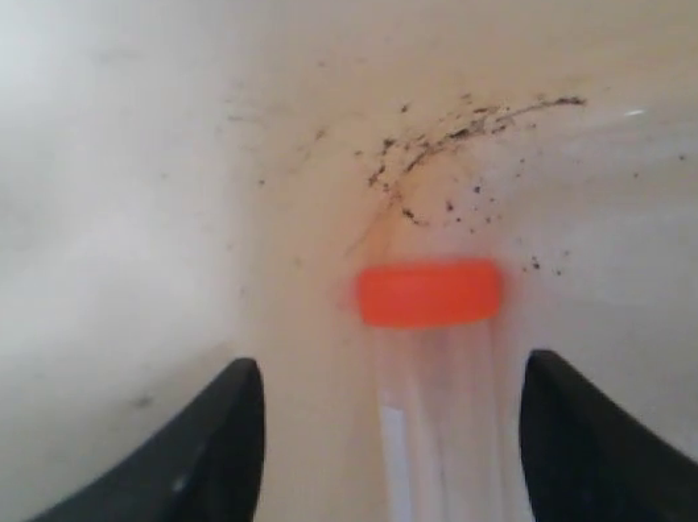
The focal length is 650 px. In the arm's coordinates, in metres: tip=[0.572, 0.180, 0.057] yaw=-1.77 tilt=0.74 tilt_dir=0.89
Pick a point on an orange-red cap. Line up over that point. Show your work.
Orange-red cap: pixel (432, 295)
Spot straight below the gripper: (509, 355)
Error right in the image ≈ -0.012 m
Error up in the image ≈ 0.014 m
Image right, in the arm's axes = (cos(yaw), sin(yaw)) = (cos(-1.77), sin(-1.77)) = (-0.198, -0.980)
Image up, in the arm's axes = (-sin(yaw), cos(yaw)) = (0.980, -0.198)
Move = error right · image right + error up · image up = -0.012 · (-0.198, -0.980) + 0.014 · (0.980, -0.198) = (0.016, 0.009) m
New position = tip + move = (0.572, 0.180) + (0.016, 0.009) = (0.588, 0.189) m
Length of the move = √(0.016² + 0.009²) = 0.018 m
Lined up to begin with (within 0.02 m)? 0.018 < 0.02, so yes
